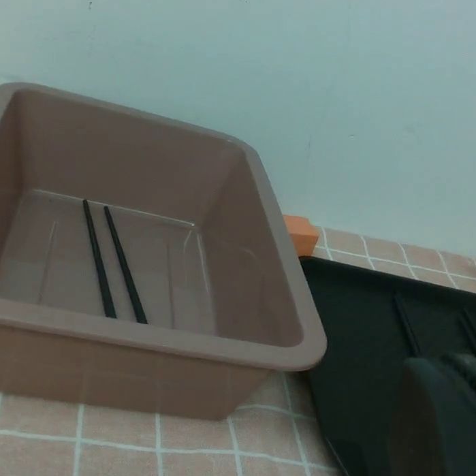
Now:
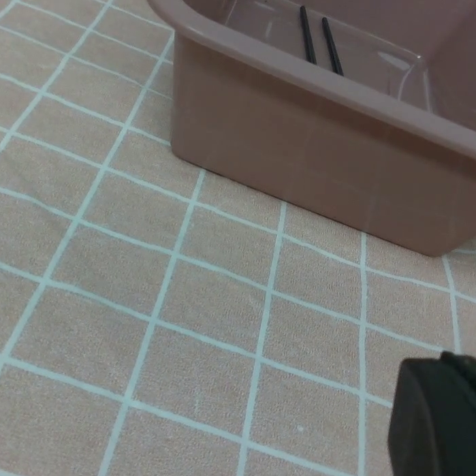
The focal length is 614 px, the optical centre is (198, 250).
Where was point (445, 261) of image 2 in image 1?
[229, 421]
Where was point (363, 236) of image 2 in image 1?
[156, 417]
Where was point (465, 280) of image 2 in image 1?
[247, 437]
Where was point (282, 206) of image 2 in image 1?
[80, 409]
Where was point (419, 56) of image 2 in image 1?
[193, 224]
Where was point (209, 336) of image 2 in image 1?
out of view
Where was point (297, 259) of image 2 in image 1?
[96, 461]
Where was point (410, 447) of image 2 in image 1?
on the gripper
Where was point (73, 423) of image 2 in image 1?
out of view
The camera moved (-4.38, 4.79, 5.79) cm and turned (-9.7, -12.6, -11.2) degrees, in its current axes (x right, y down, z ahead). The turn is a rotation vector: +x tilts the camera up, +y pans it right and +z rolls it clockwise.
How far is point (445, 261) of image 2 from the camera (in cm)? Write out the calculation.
In image 1: (229, 421)
Lens distortion: small
Corrected for the turn = (229, 421) rotated by (9.7, 12.6, 11.2) degrees = (340, 333)
Disparity in x = 340 - 445 = -105 px
Pixels from centre = 340 - 198 = 142 px
Depth = (focal length * move right - pixels from centre * move ahead) / disparity = (614 * (-4.38) - 142 * 5.79) / (-105) = (-2689.32 - 822.18) / (-105) = -3511.5 / (-105) = 33.4 cm
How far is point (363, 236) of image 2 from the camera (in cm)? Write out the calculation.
In image 1: (156, 417)
Lens distortion: small
Corrected for the turn = (156, 417) rotated by (9.7, 12.6, 11.2) degrees = (269, 312)
Disparity in x = 269 - 363 = -94 px
Pixels from centre = 269 - 198 = 71 px
Depth = (focal length * move right - pixels from centre * move ahead) / disparity = (614 * (-4.38) - 71 * 5.79) / (-94) = (-2689.32 - 411.09) / (-94) = -3100.41 / (-94) = 33.0 cm
